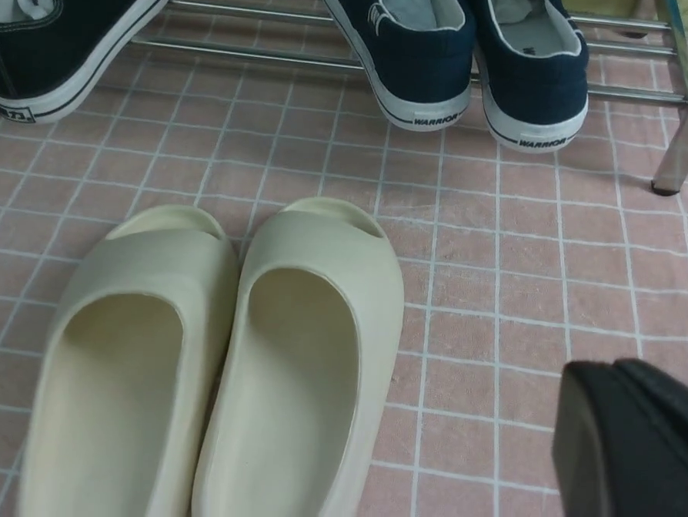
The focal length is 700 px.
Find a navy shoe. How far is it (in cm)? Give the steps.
Pixel: (399, 11)
Edge pixels: (359, 56), (464, 0)
Size in pixels = sqrt((464 - 359)^2 + (56 - 0)^2) = 119 px
True size: about 8.2 cm
Depth = focal length * true size / size in pixels = 700 * 8.2 / 119 = 48.2 cm
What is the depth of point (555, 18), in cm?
48.2
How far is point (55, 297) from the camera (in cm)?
51.2
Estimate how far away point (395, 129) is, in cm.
61.7
